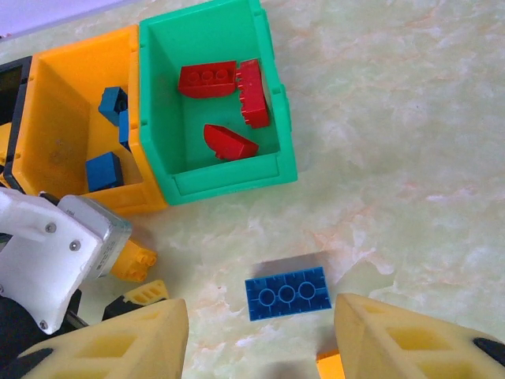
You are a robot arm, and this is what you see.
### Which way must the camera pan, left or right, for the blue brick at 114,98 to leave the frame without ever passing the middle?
Right.

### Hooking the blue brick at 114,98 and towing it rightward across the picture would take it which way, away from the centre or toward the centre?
Toward the centre.

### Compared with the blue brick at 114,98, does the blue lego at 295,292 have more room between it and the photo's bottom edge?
No.

